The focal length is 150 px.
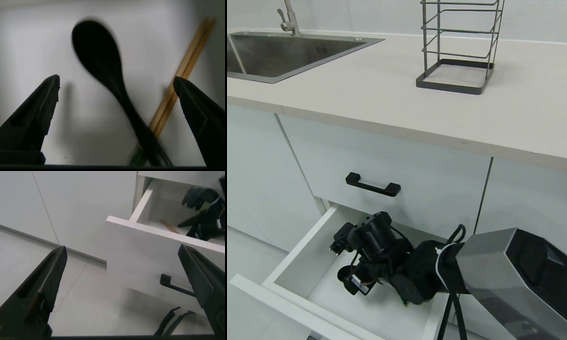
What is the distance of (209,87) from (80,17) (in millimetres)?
160

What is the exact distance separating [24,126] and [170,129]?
143 mm

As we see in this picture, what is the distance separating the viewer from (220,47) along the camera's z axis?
0.563 feet

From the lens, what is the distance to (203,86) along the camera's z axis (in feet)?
0.557

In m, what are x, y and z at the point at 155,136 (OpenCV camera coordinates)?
(0.044, 0.053, 0.158)

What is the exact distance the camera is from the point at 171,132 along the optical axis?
16.6 cm

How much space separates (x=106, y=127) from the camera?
0.157 m

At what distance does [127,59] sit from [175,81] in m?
0.057

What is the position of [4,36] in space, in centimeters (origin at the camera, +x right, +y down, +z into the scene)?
(-11.0, -4.9, 14.9)

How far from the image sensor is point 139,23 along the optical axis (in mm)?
170

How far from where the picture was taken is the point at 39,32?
0.153m

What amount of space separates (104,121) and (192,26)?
5.73 inches

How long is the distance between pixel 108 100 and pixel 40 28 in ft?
0.336

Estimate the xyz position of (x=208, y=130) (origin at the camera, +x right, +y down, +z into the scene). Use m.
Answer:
(0.052, 0.025, 0.084)

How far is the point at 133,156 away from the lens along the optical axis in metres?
0.159

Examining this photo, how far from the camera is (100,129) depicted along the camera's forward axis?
15.6 centimetres

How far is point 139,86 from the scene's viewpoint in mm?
166

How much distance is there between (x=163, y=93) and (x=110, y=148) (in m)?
0.081
